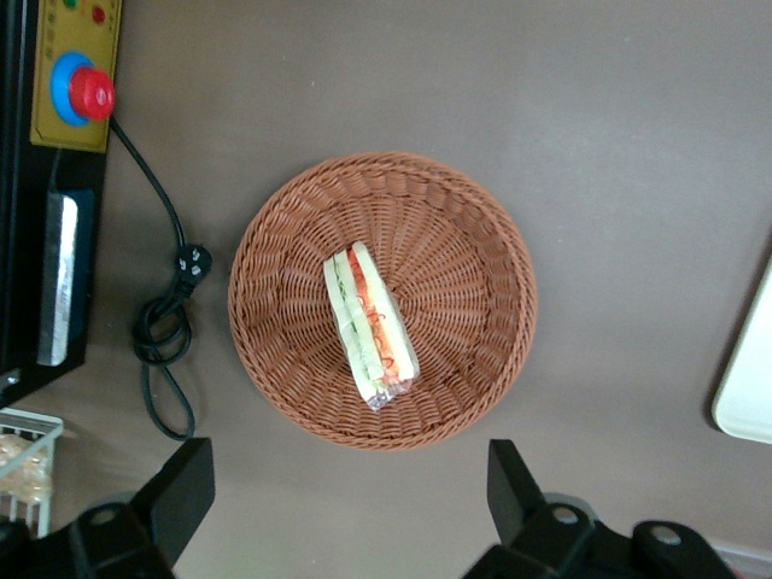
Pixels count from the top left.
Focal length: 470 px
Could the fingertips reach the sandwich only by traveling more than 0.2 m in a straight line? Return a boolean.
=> true
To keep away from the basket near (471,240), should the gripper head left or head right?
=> left
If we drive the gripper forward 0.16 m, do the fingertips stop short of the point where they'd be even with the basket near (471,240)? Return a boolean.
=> true
